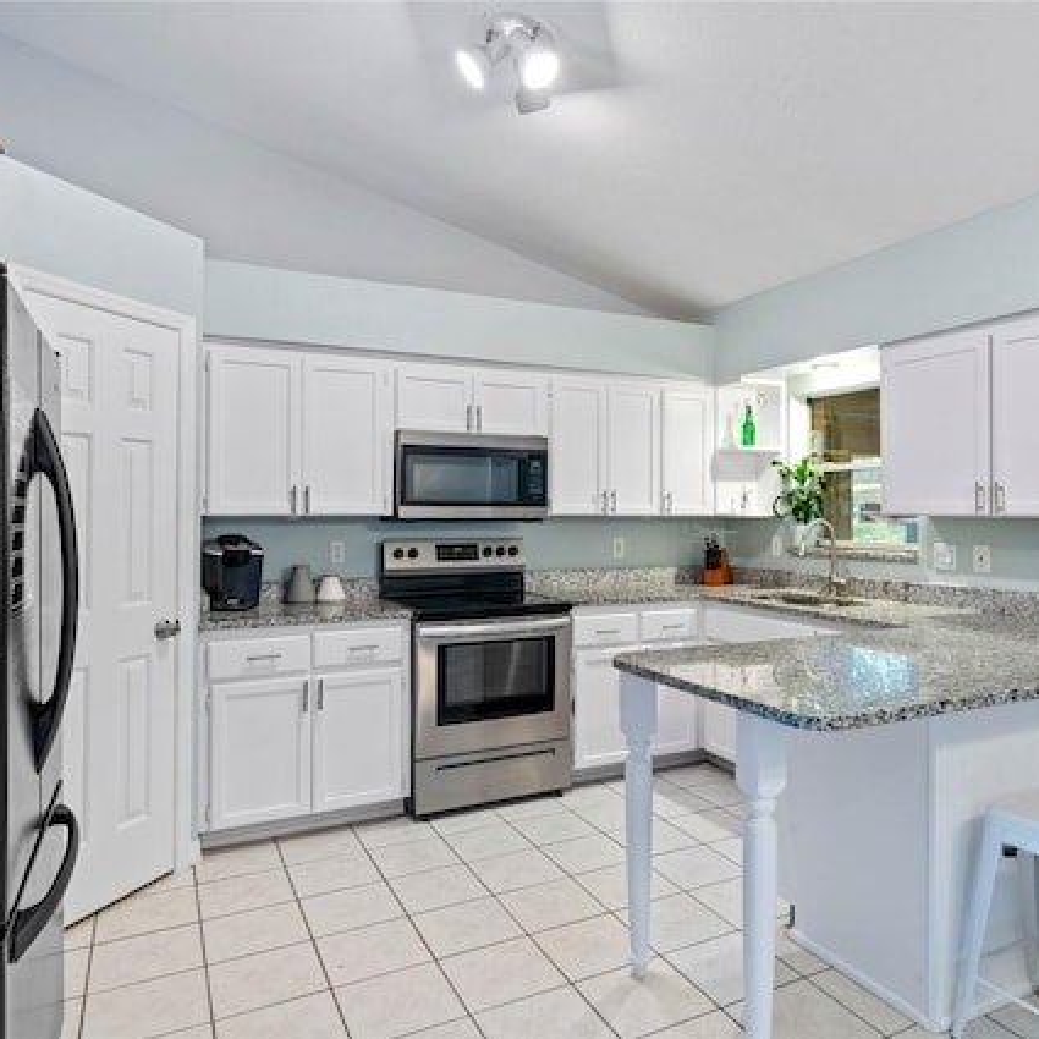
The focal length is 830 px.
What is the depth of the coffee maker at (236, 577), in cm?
340.6
